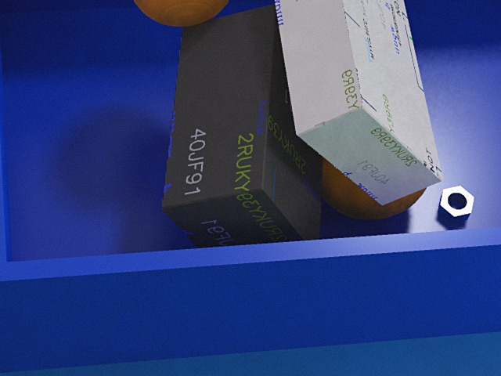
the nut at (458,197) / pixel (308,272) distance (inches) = 7.0
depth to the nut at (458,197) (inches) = 35.2
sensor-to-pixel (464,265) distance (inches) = 30.2
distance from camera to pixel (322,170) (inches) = 33.2
